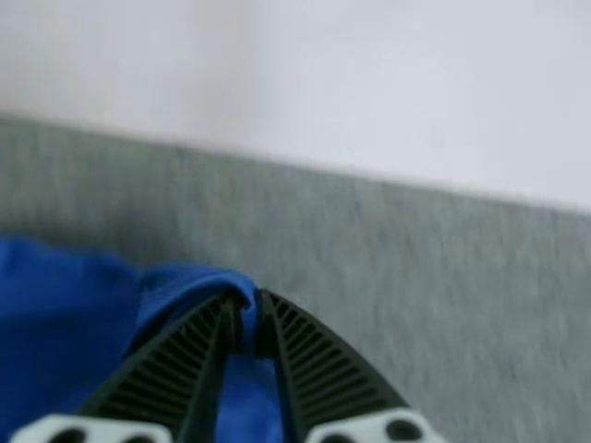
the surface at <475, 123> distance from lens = 35 centimeters
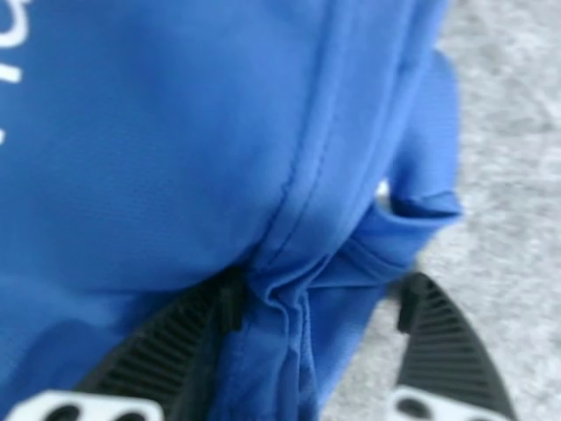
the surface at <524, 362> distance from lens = 12 centimeters
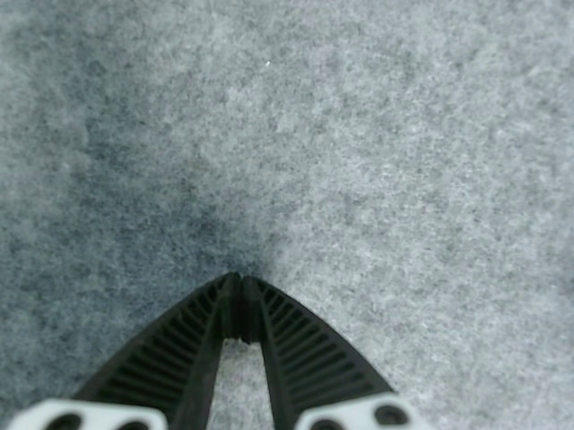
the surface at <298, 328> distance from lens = 10 centimeters
